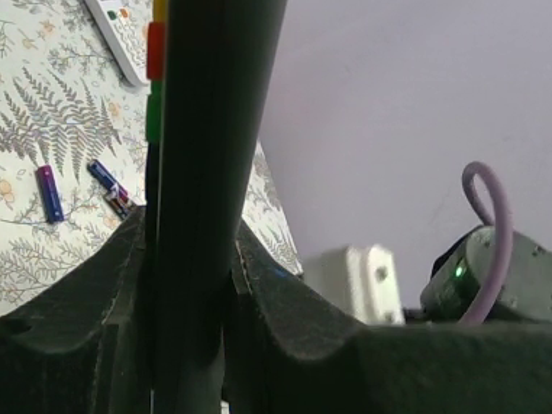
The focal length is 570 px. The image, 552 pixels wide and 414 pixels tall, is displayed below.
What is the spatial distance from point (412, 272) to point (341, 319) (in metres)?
0.77

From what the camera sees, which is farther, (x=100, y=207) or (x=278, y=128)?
(x=278, y=128)

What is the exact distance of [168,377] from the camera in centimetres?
9.7

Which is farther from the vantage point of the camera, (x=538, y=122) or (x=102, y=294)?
(x=538, y=122)

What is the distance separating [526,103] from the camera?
2.548 feet

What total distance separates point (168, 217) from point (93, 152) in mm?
416

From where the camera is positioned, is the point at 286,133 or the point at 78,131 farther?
the point at 286,133

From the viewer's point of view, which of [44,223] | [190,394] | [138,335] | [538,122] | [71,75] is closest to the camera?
[138,335]

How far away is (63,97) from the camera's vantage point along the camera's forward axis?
0.45 meters

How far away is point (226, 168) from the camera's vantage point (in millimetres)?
70

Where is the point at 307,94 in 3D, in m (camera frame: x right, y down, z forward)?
(0.048, -0.174, 0.885)

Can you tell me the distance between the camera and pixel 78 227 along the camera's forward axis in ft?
1.37

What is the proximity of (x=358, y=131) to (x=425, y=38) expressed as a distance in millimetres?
160

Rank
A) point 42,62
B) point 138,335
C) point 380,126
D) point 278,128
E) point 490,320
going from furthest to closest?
1. point 278,128
2. point 380,126
3. point 42,62
4. point 490,320
5. point 138,335

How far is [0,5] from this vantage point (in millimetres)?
414

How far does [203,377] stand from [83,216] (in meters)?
0.35

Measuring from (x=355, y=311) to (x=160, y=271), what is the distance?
0.17 metres

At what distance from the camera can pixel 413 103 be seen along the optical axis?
828 millimetres

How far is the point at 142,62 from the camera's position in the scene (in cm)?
55.4

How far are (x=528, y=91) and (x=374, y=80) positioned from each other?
0.653 feet

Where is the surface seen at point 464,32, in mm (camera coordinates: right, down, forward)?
(258, -241, 805)

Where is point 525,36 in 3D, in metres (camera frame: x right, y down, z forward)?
(0.325, -0.225, 0.778)

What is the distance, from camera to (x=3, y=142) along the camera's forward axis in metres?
0.37
